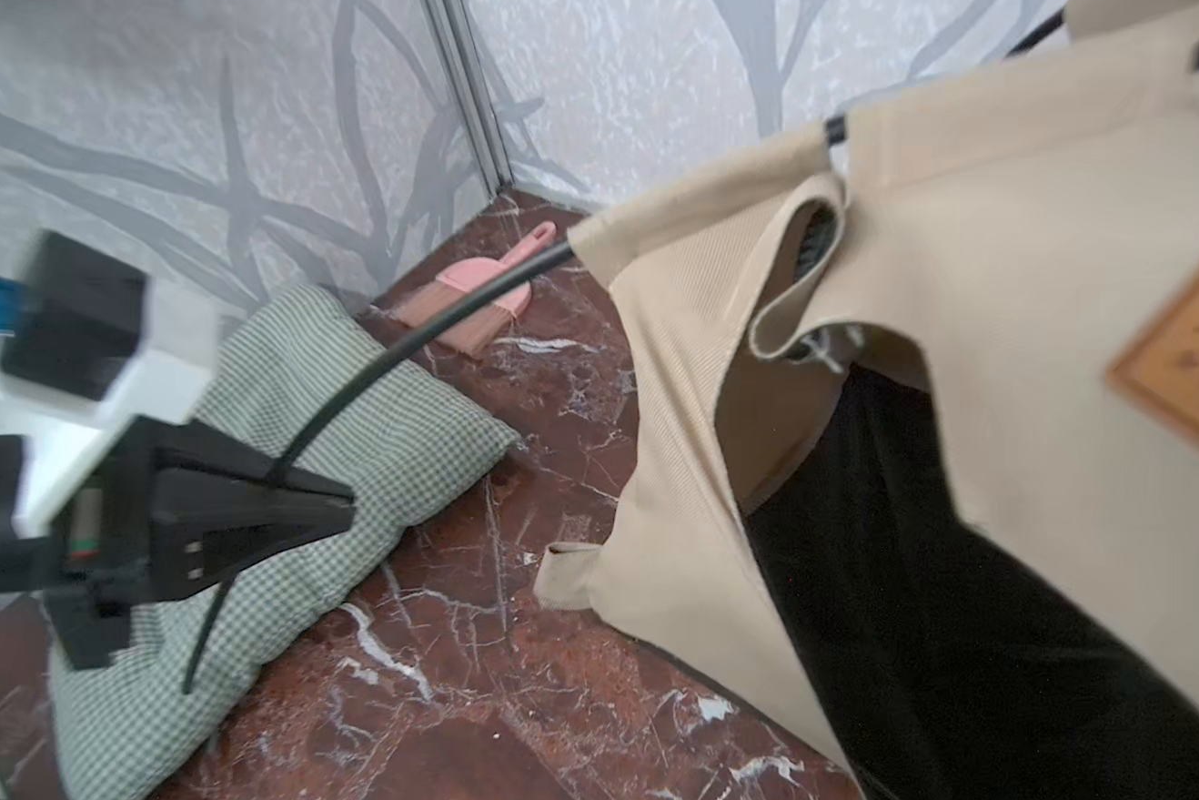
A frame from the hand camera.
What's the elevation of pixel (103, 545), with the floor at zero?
about 24.7cm

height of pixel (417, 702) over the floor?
about 0.0cm

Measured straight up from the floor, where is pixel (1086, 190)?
about 31.7cm

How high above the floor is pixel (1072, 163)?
about 31.7cm

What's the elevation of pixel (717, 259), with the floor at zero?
about 29.2cm

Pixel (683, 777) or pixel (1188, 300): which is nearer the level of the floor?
pixel (683, 777)

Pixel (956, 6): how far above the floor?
about 20.0cm

